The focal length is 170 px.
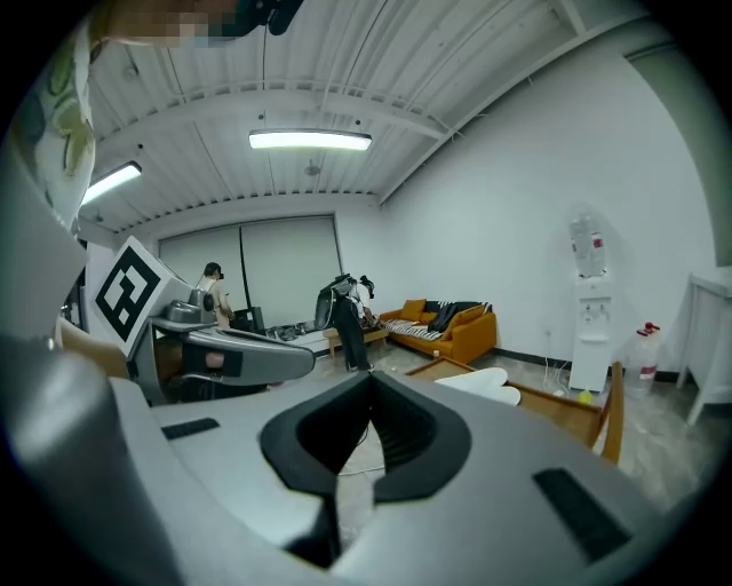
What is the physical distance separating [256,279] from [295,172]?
75.59 inches

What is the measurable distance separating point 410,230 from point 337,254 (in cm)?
145.2

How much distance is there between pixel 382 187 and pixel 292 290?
262.9 centimetres

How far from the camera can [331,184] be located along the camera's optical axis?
2.75 metres

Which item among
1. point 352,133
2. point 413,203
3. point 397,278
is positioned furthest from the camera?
point 397,278

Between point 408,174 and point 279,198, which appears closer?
point 408,174

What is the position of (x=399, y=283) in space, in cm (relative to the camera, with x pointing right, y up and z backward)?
(58.8, 11.7, -346.2)

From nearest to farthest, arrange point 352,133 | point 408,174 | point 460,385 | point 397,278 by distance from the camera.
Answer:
point 460,385, point 352,133, point 408,174, point 397,278

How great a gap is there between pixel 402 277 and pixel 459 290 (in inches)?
52.88

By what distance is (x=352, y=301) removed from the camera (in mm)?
2000

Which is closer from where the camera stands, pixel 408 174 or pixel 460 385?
pixel 460 385

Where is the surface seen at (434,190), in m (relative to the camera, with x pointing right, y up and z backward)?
(0.908, 1.416, -2.201)

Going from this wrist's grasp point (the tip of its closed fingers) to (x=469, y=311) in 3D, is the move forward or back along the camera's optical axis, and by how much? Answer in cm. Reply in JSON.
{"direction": "forward", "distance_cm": 149.4}

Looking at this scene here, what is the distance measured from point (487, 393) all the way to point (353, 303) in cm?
167.0

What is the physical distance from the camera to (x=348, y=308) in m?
1.98

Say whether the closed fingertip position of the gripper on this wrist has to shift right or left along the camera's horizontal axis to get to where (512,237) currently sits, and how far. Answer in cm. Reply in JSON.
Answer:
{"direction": "right", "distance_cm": 140.6}

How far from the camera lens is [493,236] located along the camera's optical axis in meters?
1.57

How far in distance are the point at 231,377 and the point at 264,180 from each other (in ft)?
10.15

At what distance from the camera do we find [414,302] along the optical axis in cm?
289.2

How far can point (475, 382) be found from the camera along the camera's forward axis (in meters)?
0.49

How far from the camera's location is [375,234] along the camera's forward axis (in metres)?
3.41

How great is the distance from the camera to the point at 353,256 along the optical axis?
3225mm

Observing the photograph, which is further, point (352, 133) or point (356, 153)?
point (356, 153)

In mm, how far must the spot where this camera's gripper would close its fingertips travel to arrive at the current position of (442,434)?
66

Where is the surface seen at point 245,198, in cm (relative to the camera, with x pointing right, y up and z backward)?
(-222.4, 160.4, -245.1)

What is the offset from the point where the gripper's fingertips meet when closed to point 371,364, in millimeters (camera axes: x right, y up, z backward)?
(11, -946, -2061)

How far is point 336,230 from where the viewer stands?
3193 millimetres
